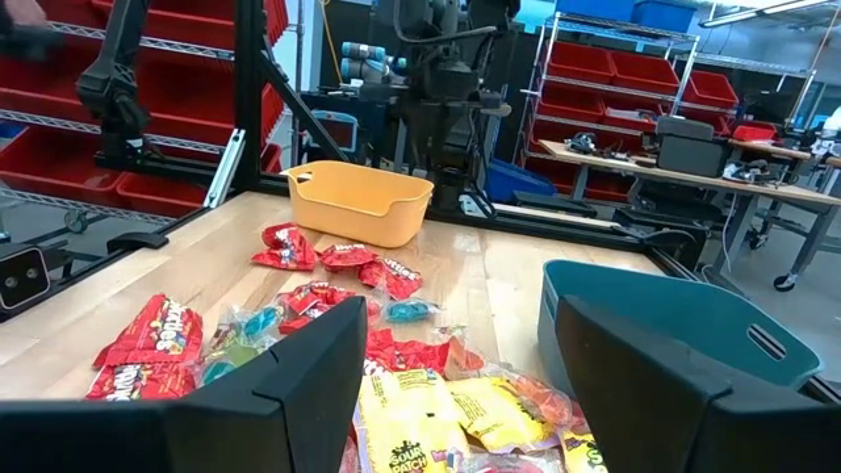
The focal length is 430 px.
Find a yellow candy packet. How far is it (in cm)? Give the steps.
Location: (494, 418)
Edges: (461, 379), (531, 450)
Apparent span = √((531 - 461)² + (450 - 379)²) = 100 px
True span ≈ 7.0 cm
Distance = focal length × true span / apparent span = 430 × 7.0 / 100 = 30.1 cm
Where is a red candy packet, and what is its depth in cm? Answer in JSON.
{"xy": [159, 339], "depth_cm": 32.7}
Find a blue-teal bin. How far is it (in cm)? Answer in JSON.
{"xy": [697, 313], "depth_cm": 44.1}
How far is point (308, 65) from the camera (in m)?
3.208
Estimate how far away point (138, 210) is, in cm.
170.2
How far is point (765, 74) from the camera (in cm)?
332.2
